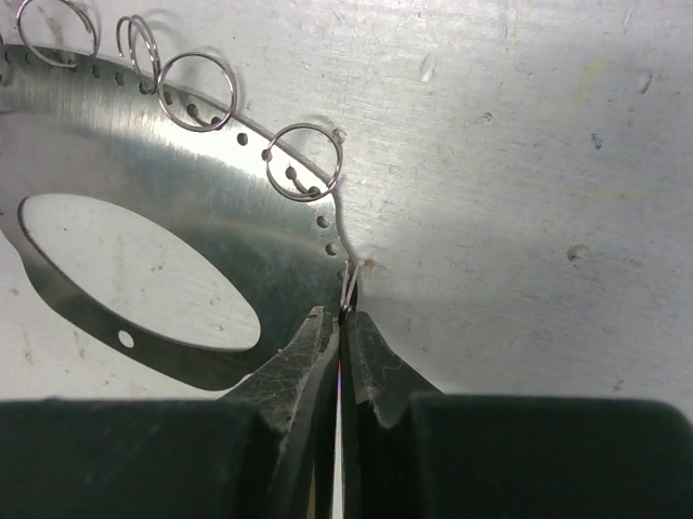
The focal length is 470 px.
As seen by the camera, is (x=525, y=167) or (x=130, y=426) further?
(x=525, y=167)

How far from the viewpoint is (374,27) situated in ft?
0.421

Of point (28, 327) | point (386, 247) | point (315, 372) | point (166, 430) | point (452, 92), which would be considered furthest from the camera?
point (28, 327)

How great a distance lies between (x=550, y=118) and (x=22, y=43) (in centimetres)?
17.8

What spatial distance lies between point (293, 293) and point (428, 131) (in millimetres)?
72

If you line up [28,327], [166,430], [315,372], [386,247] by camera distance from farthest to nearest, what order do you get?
[28,327], [386,247], [315,372], [166,430]

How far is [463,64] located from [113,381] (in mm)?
197

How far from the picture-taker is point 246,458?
1.59 inches

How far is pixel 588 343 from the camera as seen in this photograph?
0.141 m

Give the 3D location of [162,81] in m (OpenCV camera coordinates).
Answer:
(-0.060, -0.058, 0.153)

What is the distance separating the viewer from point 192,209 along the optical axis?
167 mm

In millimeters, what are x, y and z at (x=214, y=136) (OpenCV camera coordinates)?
(-43, -40, 154)

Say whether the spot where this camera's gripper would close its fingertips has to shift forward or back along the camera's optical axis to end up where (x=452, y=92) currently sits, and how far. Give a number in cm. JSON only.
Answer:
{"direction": "back", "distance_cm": 2.1}

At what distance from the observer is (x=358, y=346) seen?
0.107m

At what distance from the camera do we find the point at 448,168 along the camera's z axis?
136 millimetres

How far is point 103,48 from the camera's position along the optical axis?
0.156 metres

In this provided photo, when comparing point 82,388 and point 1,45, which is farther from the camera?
point 82,388

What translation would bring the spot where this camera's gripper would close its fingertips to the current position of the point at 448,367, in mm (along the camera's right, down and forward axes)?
(37, 18, 9)

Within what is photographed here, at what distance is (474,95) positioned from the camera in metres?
0.127

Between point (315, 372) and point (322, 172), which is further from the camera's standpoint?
point (322, 172)

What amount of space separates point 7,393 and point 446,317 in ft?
0.774

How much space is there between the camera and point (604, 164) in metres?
0.123

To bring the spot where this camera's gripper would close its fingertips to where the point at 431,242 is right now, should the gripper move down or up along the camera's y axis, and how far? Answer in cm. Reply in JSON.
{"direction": "up", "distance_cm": 2.3}

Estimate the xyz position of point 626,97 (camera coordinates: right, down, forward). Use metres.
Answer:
(0.070, -0.041, 0.116)

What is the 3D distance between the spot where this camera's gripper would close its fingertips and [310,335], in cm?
3.7

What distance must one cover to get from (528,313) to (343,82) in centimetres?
8.9

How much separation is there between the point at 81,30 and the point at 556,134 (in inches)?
6.07
